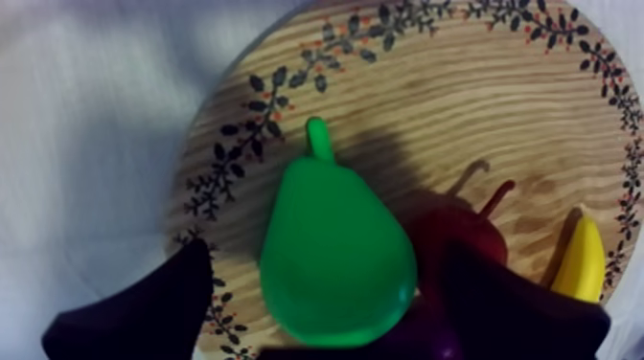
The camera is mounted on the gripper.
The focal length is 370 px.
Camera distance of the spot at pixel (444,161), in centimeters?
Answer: Approx. 18.5 centimeters.
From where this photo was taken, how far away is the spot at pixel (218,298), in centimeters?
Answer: Approx. 19.9 centimeters.
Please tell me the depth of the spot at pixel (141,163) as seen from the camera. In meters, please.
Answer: Approx. 0.176 meters.
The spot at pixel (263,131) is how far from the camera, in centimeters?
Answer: Approx. 16.8 centimeters.
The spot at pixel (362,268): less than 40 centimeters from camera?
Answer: Yes.
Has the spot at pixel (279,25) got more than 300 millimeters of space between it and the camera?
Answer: No.
